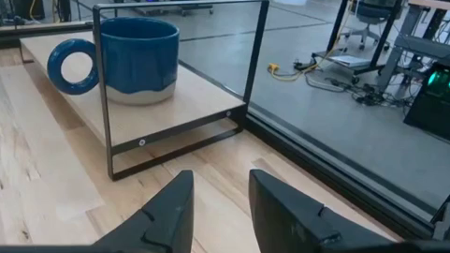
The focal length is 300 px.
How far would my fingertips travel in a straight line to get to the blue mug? about 28.1 cm
